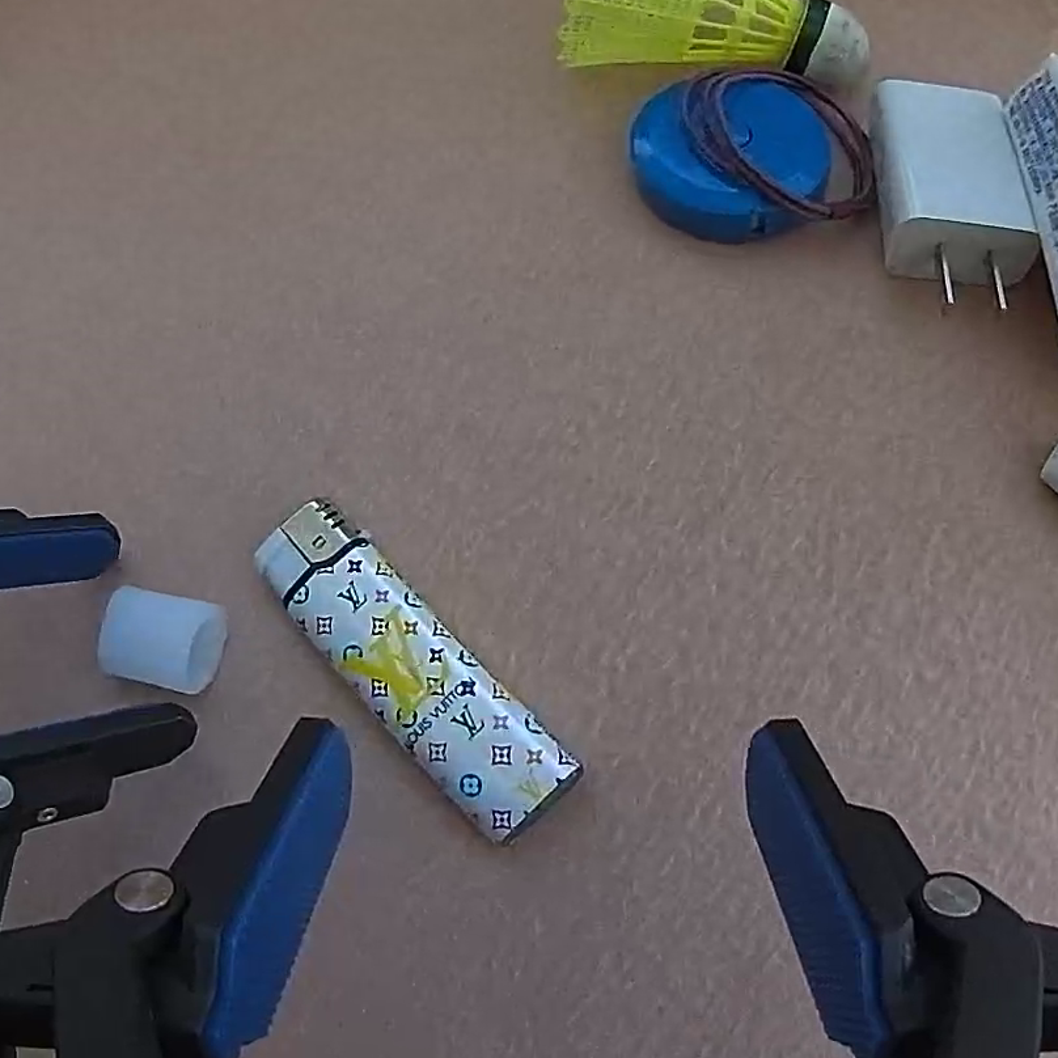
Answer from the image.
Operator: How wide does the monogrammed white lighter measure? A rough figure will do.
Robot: 2 centimeters
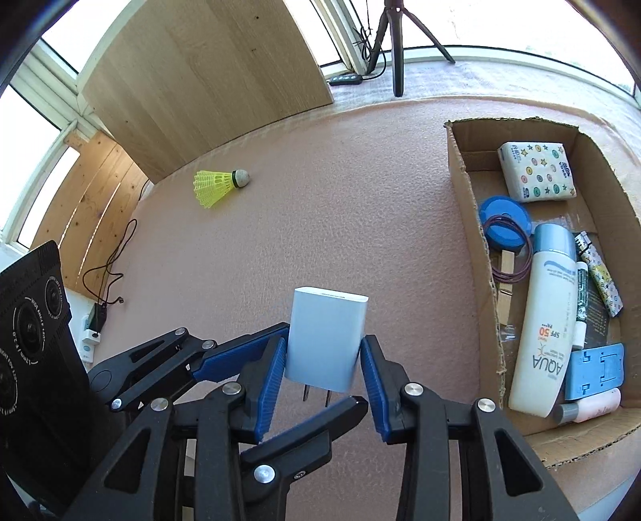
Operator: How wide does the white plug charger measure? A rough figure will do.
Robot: 3 centimeters
